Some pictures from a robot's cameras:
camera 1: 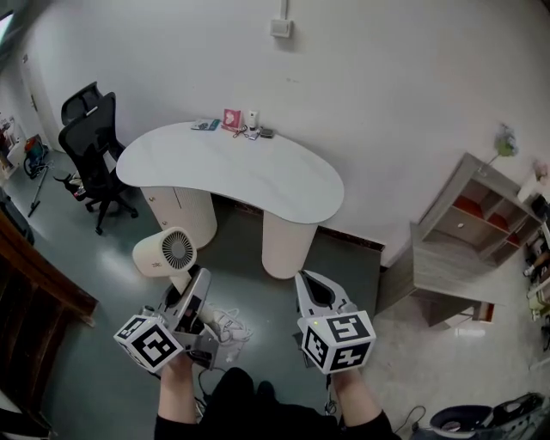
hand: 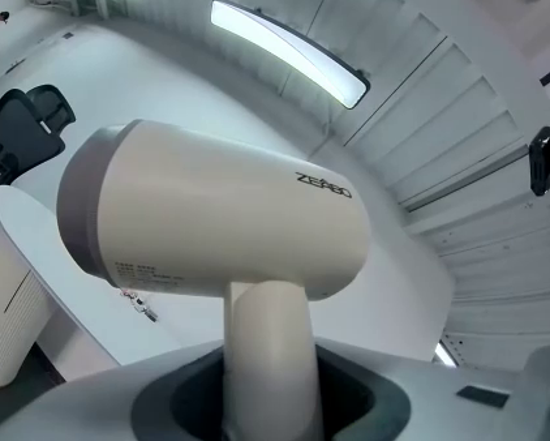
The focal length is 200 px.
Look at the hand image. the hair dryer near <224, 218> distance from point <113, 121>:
164.4 cm.
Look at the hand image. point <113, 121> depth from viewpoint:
107.1 cm.
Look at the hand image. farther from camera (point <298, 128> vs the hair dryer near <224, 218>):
Point <298, 128>.
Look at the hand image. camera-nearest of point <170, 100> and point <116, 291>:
Point <116, 291>.
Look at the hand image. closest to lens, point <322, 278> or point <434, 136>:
Point <322, 278>.
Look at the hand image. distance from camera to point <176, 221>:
7.2 cm.
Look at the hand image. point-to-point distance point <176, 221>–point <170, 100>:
165.7 cm.
